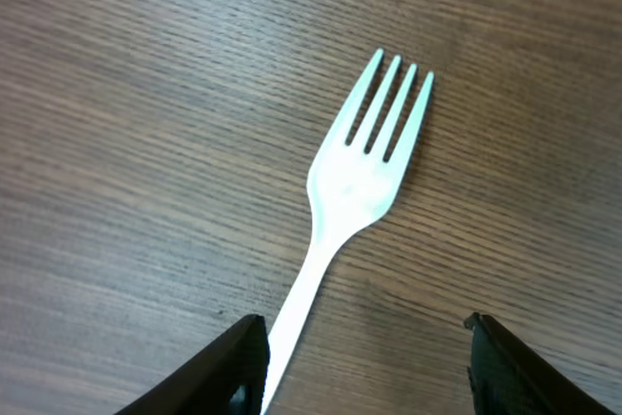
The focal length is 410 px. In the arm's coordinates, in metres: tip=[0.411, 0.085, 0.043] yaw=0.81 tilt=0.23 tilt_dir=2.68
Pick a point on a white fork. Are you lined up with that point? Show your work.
White fork: pixel (353, 181)
Where the gripper would land: (380, 249)
Offset right in the picture ≈ -0.009 m
Offset up in the picture ≈ 0.027 m
Picture right, in the arm's axes = (cos(yaw), sin(yaw)) = (cos(0.81), sin(0.81)) = (0.689, 0.724)
Picture up, in the arm's axes = (-sin(yaw), cos(yaw)) = (-0.724, 0.689)
Move = offset right × picture right + offset up × picture up = -0.009 × (0.689, 0.724) + 0.027 × (-0.724, 0.689) = (-0.026, 0.012) m
New position = tip + move = (0.411, 0.085) + (-0.026, 0.012) = (0.385, 0.097) m
Distance to move = √((-0.026)² + 0.012²) = 0.029 m
Lined up (within 0.02 m)? 0.029 ≥ 0.02, so no
